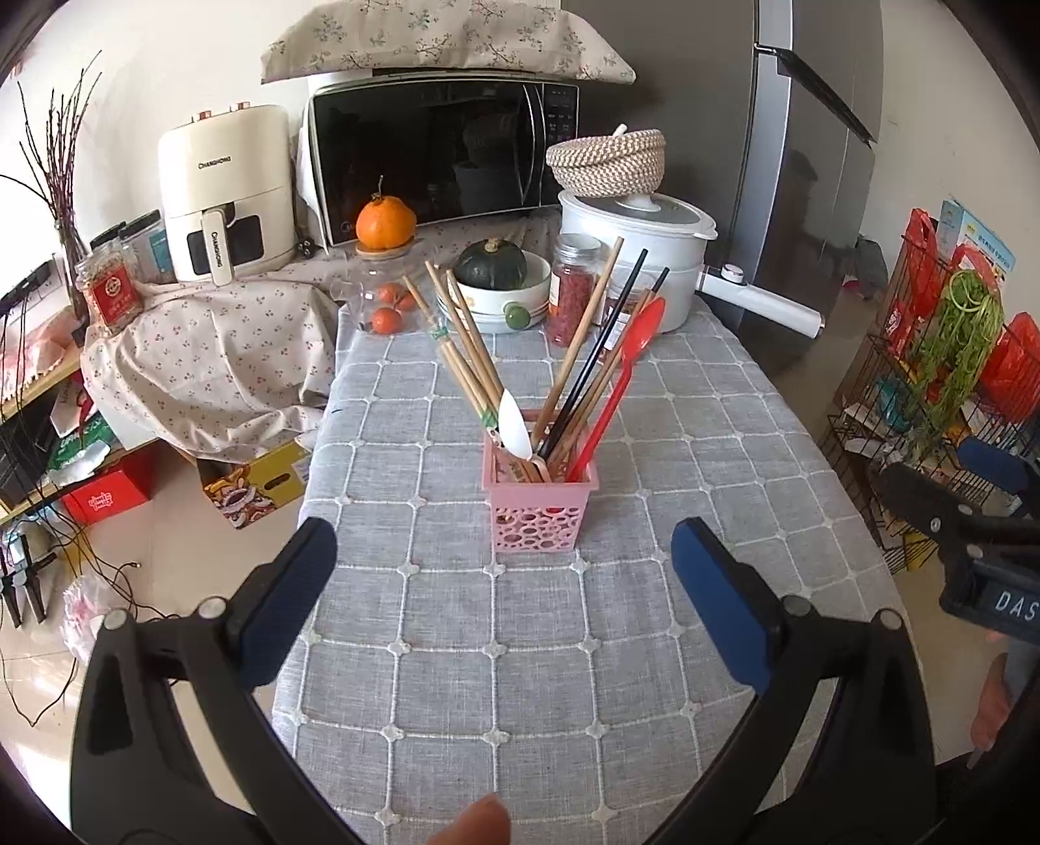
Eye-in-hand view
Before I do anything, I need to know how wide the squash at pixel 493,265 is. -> 9.8 cm
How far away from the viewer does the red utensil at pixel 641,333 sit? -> 22.3 cm
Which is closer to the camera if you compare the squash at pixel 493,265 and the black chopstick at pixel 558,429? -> the black chopstick
